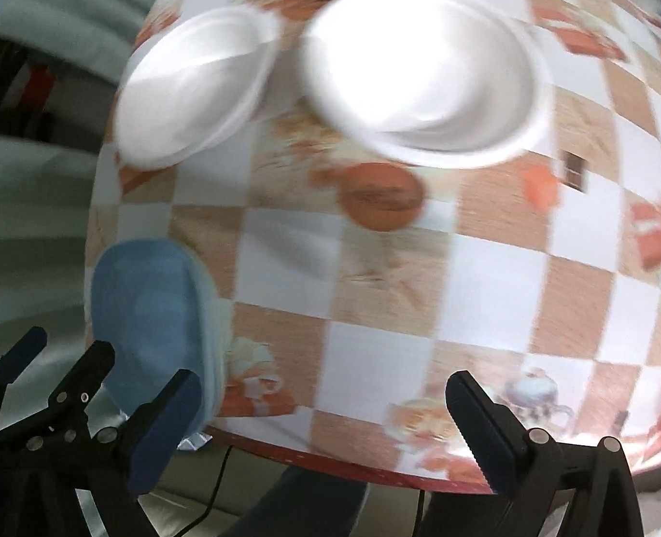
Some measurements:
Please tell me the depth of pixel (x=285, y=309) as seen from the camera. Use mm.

202 mm

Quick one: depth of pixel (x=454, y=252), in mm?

176 mm

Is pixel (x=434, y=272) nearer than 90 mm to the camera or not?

no

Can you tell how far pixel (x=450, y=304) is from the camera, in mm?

178 mm

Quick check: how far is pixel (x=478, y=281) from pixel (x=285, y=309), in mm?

131 mm

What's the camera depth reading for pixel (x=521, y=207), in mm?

163 mm

